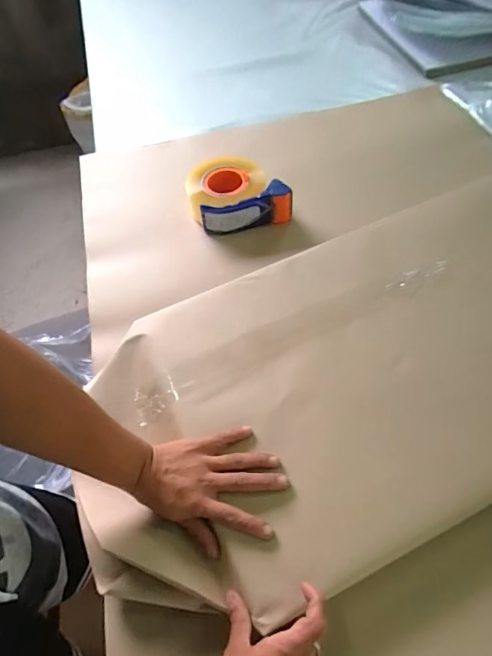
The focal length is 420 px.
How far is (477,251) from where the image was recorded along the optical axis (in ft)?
1.888

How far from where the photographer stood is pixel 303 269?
59.8 centimetres

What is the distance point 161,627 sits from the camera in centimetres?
41.6

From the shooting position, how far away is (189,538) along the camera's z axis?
1.439 ft

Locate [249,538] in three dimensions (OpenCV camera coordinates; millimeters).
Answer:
(4, 206, 413)

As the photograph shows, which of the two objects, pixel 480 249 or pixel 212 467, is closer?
pixel 212 467

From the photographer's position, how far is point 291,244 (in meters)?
0.700

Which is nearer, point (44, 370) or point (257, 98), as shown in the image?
point (44, 370)

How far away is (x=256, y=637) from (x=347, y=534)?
4.86 inches

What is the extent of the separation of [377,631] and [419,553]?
8.3 cm

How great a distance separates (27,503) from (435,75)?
3.692ft

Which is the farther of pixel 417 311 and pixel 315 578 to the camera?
pixel 417 311

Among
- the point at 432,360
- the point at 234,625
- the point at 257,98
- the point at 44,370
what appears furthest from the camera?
the point at 257,98

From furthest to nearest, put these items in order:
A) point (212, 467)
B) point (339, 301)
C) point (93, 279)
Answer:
point (93, 279)
point (339, 301)
point (212, 467)

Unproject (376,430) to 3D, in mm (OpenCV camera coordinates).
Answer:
(147, 116, 475)

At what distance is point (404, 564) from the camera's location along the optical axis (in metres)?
0.428

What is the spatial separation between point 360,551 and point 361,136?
2.423ft

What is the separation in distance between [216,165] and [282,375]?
1.367 feet

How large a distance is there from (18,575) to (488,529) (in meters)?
0.516

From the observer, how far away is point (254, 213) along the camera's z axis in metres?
0.689

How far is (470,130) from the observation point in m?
0.810

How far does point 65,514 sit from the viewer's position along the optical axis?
581 millimetres

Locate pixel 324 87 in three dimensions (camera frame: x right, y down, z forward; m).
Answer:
(0.195, -0.601, 1.053)
